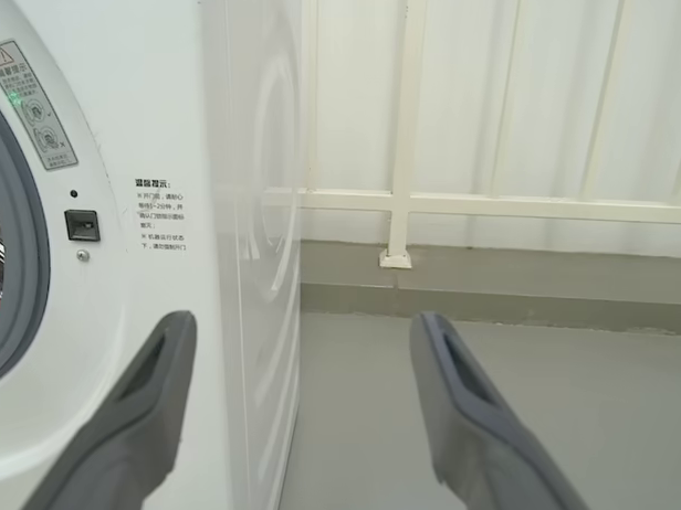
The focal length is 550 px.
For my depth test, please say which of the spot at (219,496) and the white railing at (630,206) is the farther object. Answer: white railing at (630,206)
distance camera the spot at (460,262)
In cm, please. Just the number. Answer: 119.7
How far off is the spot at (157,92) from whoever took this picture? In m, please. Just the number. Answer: 0.286
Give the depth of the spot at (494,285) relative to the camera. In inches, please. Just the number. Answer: 43.7
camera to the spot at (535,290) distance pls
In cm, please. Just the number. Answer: 109.1
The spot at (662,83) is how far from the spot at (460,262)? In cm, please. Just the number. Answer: 52.4
